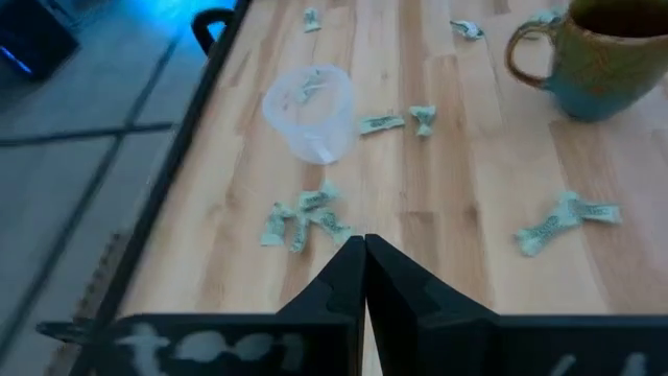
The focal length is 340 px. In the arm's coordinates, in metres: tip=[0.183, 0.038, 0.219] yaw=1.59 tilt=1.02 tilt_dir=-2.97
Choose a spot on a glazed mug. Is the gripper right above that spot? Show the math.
Glazed mug: at (622, 77)
Where the gripper would land: (417, 372)
Error right in the image ≈ 0.222 m
Error up in the image ≈ 0.216 m
Image right, in the arm's axes = (cos(yaw), sin(yaw)) = (cos(1.59), sin(1.59)) = (-0.019, 1.000)
Image up, in the arm's axes = (-sin(yaw), cos(yaw)) = (-1.000, -0.019)
Move = error right · image right + error up · image up = 0.222 · (-0.019, 1.000) + 0.216 · (-1.000, -0.019) = (-0.220, 0.218) m
Goal = tip + move = (0.183, 0.038) + (-0.220, 0.218) = (-0.037, 0.256) m
Distance to move = √((-0.220)² + 0.218²) = 0.310 m
Lined up (within 0.02 m)? 0.310 ≥ 0.02, so no
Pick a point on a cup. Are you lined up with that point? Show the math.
Cup: at (307, 102)
Where the gripper would land: (417, 372)
Error right in the image ≈ -0.093 m
Error up in the image ≈ 0.311 m
Image right, in the arm's axes = (cos(yaw), sin(yaw)) = (cos(1.59), sin(1.59)) = (-0.019, 1.000)
Image up, in the arm's axes = (-sin(yaw), cos(yaw)) = (-1.000, -0.019)
Move = error right · image right + error up · image up = -0.093 · (-0.019, 1.000) + 0.311 · (-1.000, -0.019) = (-0.309, -0.099) m
Goal = tip + move = (0.183, 0.038) + (-0.309, -0.099) = (-0.126, -0.061) m
Distance to move = √((-0.309)² + (-0.099)²) = 0.324 m
Lined up (within 0.02 m)? 0.324 ≥ 0.02, so no
